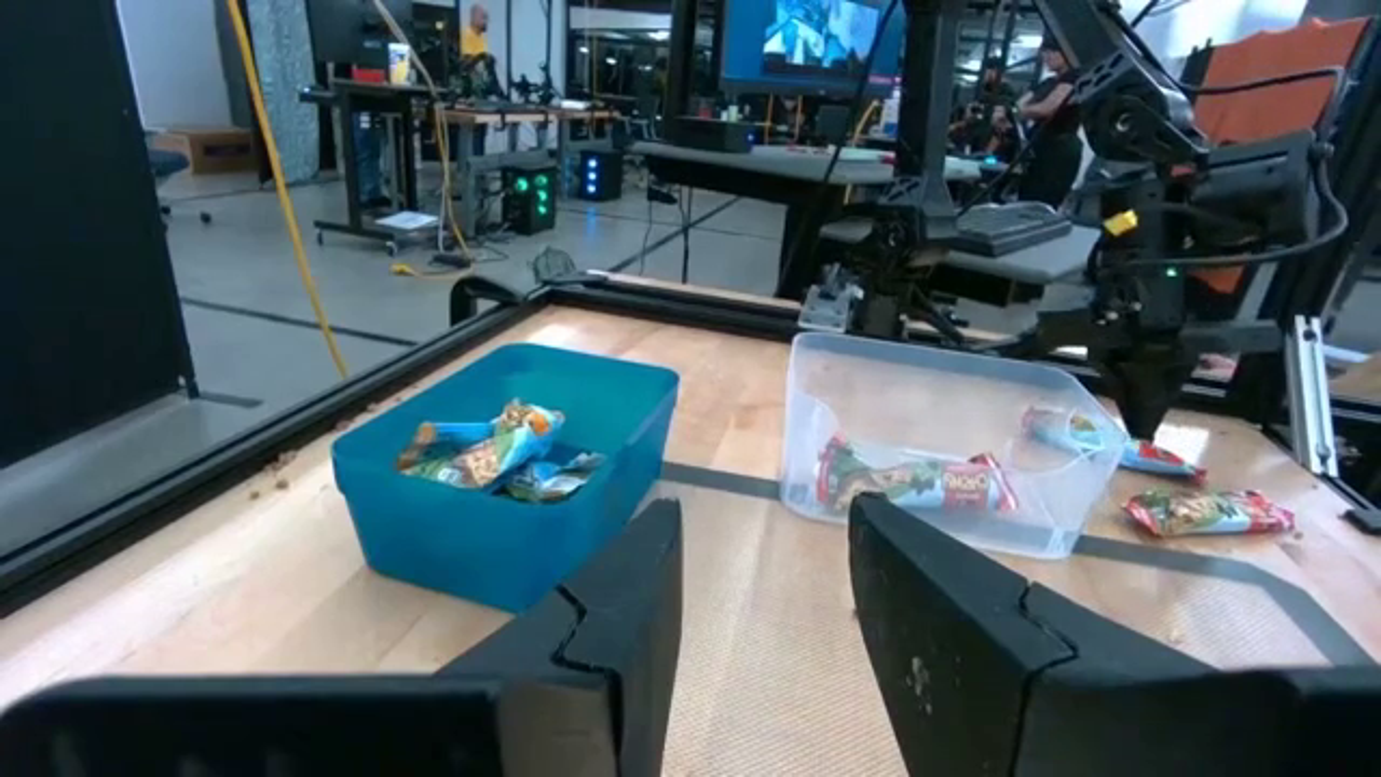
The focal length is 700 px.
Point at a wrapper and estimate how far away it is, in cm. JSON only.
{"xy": [928, 484], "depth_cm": 41.5}
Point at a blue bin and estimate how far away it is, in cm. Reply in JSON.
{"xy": [482, 547], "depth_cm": 31.4}
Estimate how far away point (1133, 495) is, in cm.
50.0
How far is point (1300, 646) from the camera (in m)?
0.362
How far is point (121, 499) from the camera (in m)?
0.352
